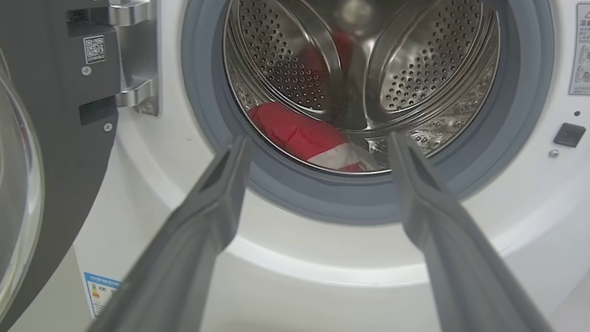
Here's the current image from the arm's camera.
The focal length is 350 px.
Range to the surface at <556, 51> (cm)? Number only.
27.6
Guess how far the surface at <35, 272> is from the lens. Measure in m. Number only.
0.322
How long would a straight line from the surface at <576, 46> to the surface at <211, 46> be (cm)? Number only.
32.5
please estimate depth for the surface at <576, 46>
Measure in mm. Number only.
269
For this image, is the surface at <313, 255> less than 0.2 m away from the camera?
No
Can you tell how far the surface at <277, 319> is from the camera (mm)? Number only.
516
